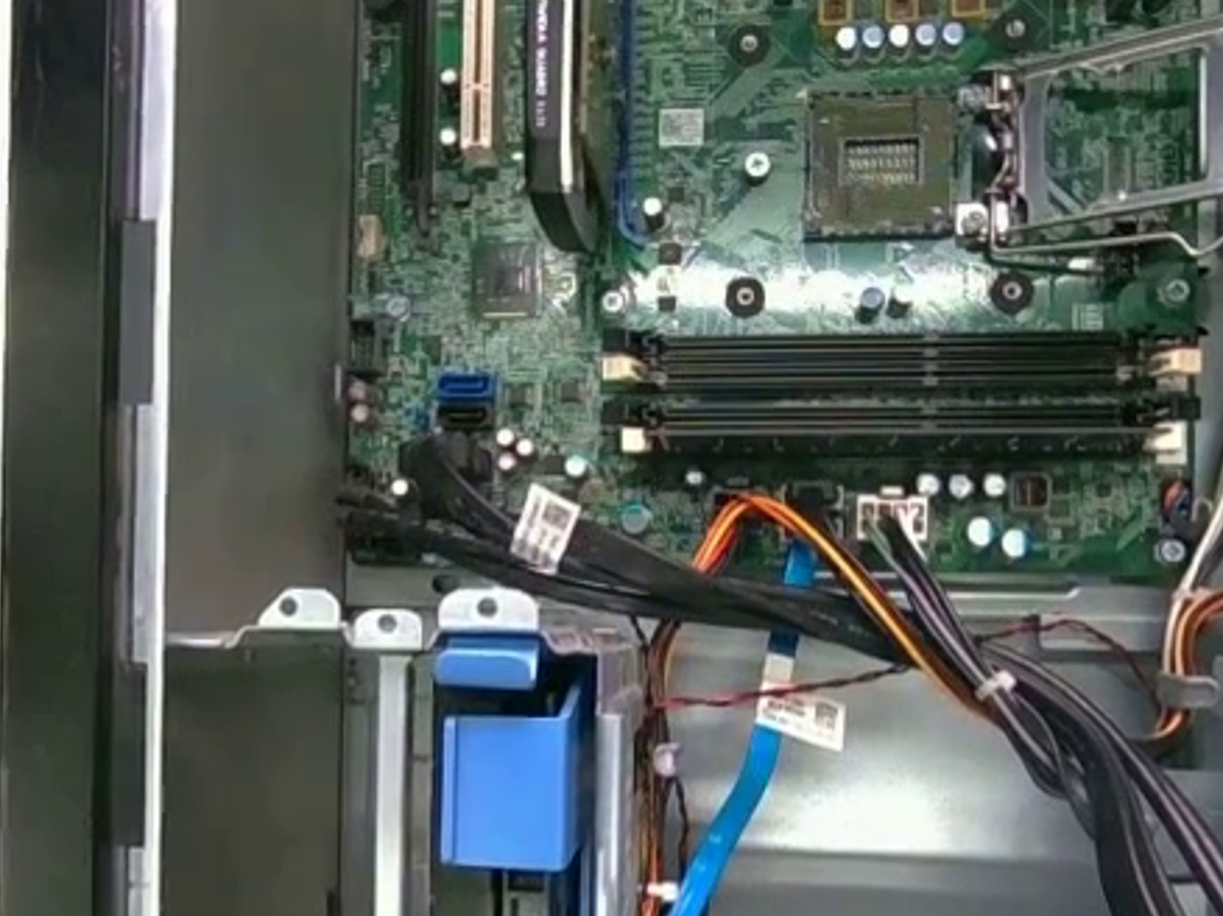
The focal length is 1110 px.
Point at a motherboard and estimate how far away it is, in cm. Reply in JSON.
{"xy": [786, 216], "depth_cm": 32.6}
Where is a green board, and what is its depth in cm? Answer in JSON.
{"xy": [470, 291], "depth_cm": 33.9}
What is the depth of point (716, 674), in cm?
29.6
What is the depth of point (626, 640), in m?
0.266
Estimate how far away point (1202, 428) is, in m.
0.314
